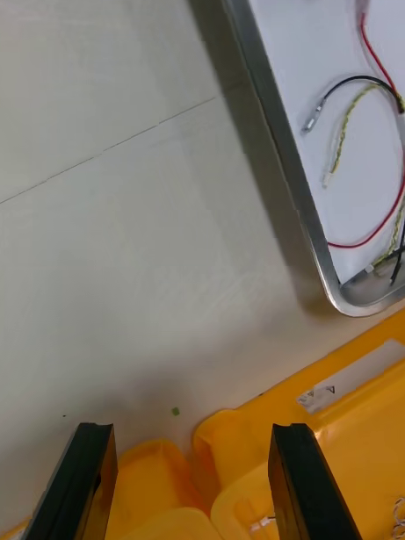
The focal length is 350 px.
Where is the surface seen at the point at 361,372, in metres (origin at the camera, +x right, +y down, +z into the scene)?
(0.118, 0.077, 0.261)

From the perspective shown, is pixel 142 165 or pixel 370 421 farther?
pixel 370 421

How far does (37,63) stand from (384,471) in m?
0.47

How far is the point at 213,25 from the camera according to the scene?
19.4 cm

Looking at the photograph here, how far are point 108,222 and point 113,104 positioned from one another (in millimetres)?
67

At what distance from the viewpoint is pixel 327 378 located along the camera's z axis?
10.77 inches

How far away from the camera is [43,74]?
0.573 feet

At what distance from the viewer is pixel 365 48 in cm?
22.5

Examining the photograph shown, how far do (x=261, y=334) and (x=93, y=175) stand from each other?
0.551 feet

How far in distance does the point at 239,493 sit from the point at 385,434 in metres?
0.21

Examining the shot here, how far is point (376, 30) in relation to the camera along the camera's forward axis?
0.734 ft

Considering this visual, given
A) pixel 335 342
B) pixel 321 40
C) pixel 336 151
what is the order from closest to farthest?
pixel 321 40 → pixel 336 151 → pixel 335 342

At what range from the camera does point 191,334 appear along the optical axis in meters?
0.25

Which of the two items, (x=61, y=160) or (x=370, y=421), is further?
(x=370, y=421)

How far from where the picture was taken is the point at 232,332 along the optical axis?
0.26 metres

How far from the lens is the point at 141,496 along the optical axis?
0.754 ft

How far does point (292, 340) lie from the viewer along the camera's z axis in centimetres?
28.3

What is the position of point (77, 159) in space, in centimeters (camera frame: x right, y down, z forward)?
(-7.0, -6.2, 19.2)

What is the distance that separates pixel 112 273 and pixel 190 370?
96 mm

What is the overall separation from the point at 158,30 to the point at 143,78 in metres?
0.03

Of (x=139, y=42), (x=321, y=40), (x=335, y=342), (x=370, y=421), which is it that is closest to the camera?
(x=139, y=42)

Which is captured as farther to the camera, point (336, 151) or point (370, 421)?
point (370, 421)

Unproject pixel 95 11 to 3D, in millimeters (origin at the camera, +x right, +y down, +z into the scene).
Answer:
(-55, -134, 174)
